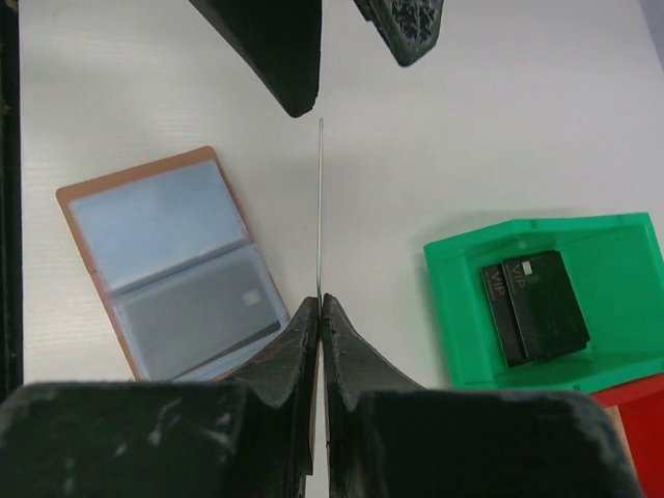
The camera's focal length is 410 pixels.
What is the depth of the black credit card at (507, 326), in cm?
33.4
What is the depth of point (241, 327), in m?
0.266
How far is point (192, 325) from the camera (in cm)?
25.6
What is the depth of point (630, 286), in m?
0.333
